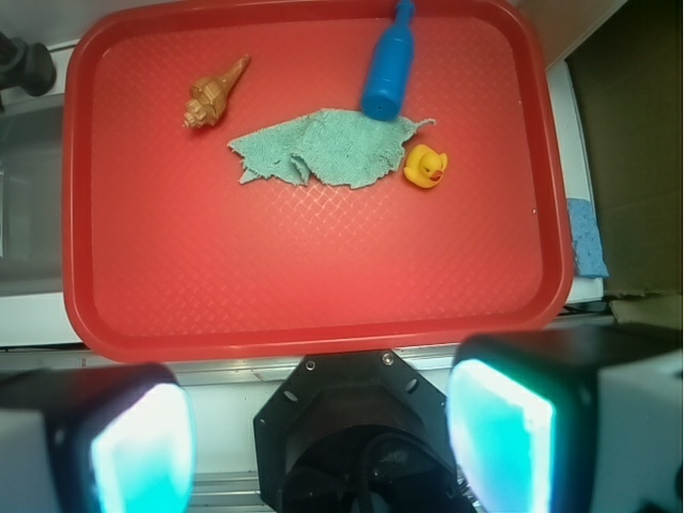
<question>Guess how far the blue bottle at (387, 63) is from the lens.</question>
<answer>27.3 centimeters</answer>
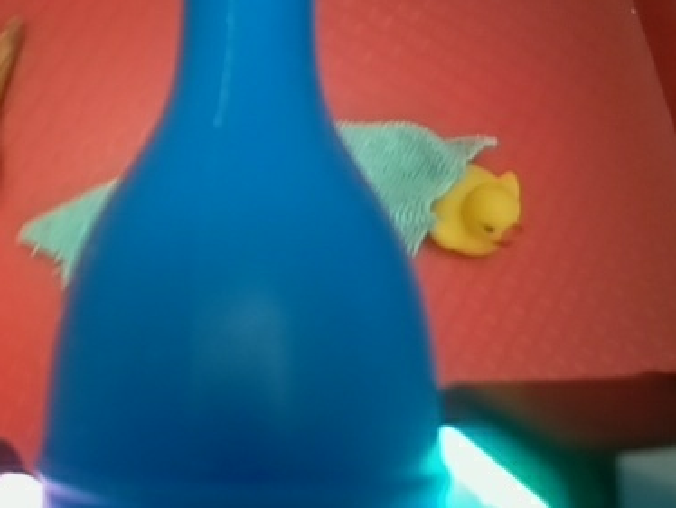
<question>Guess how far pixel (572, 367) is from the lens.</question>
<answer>24.5 centimeters</answer>
